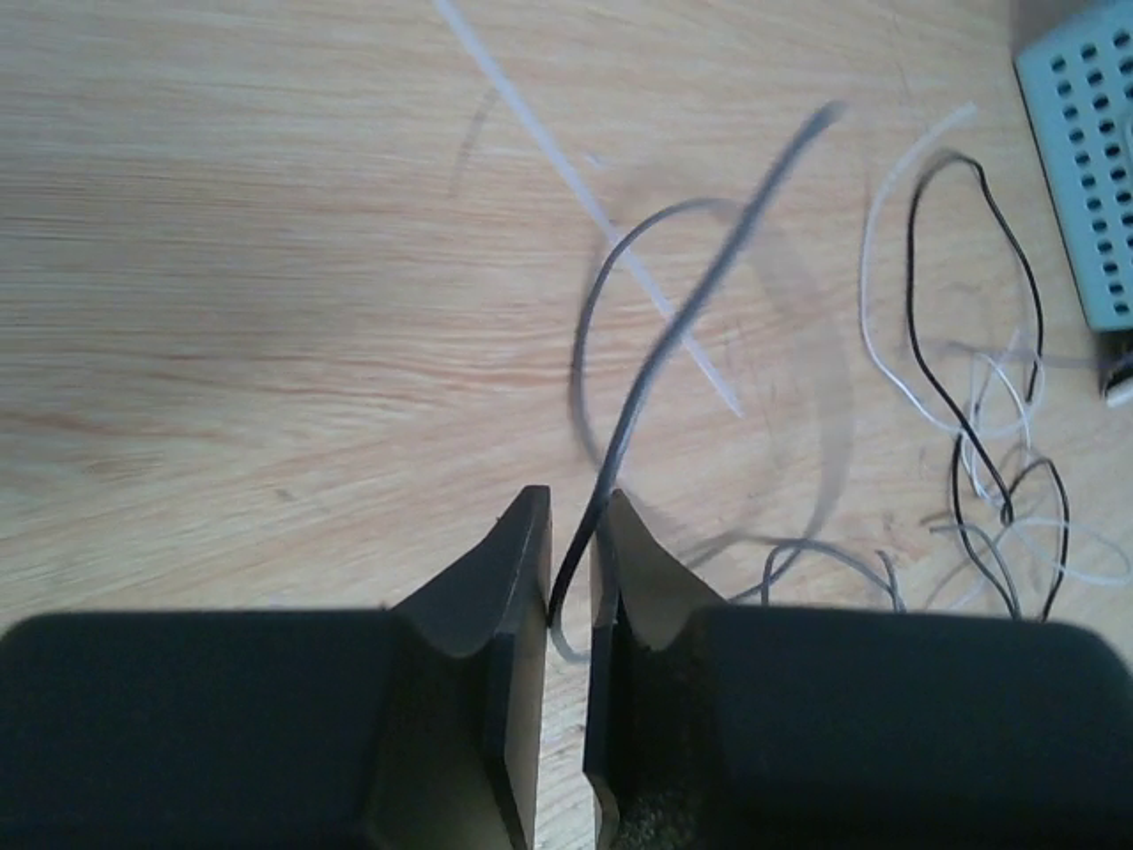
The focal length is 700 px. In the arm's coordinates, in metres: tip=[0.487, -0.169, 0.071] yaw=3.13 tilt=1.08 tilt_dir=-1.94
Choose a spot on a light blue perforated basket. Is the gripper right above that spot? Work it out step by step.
Light blue perforated basket: at (1075, 75)
Where the gripper would land: (425, 505)
Offset right in the picture ≈ 0.377 m
Offset up in the picture ≈ 0.244 m
Picture right, in the arm's axes = (cos(yaw), sin(yaw)) = (cos(3.13), sin(3.13)) = (-1.000, 0.012)
Picture up, in the arm's axes = (-sin(yaw), cos(yaw)) = (-0.012, -1.000)
Move = offset right × picture right + offset up × picture up = 0.377 × (-1.000, 0.012) + 0.244 × (-0.012, -1.000) = (-0.380, -0.239) m
Goal = tip + move = (0.487, -0.169) + (-0.380, -0.239) = (0.107, -0.408) m
Distance to move = √((-0.380)² + (-0.239)²) = 0.449 m
Lined up (within 0.02 m)? 0.449 ≥ 0.02, so no
